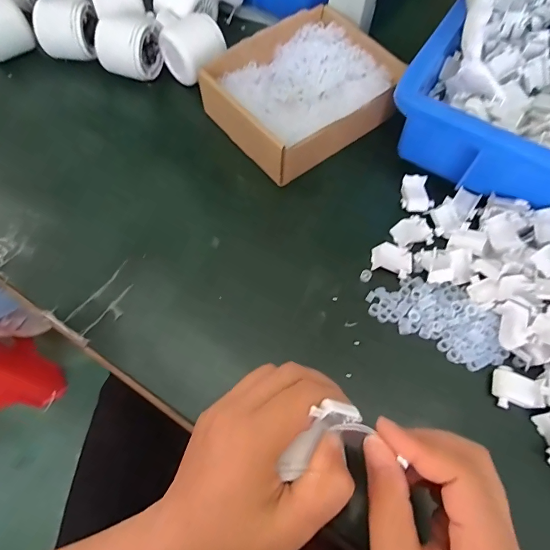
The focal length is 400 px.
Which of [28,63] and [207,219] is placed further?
[28,63]

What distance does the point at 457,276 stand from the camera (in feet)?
1.124

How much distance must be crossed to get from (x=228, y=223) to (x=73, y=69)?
0.295m

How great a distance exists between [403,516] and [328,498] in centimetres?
3.8

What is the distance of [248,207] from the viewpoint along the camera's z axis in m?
0.374

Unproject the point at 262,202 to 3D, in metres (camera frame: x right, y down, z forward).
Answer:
(-0.012, -0.068, 0.378)

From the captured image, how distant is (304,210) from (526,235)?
7.56 inches

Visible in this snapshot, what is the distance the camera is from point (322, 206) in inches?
15.24

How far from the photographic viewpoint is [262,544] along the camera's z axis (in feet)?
0.655

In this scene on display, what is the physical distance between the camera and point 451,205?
1.215 ft

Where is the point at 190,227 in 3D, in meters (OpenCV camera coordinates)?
(-0.076, -0.042, 0.360)

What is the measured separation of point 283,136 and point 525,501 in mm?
350

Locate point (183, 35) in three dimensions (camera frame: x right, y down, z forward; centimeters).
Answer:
(-9.5, -25.0, 41.2)

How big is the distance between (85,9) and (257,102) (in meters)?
0.215

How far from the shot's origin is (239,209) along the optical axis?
374 millimetres

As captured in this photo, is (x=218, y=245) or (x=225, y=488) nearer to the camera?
(x=225, y=488)

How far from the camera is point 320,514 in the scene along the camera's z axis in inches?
7.95

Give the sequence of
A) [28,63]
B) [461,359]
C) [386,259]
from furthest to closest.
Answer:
[28,63] → [386,259] → [461,359]

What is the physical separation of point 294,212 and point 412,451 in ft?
0.769

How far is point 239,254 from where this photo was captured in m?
0.360

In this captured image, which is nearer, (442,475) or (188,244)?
(442,475)

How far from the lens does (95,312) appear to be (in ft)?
1.058

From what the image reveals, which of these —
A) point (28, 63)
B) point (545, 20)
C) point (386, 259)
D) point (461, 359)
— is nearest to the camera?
point (461, 359)
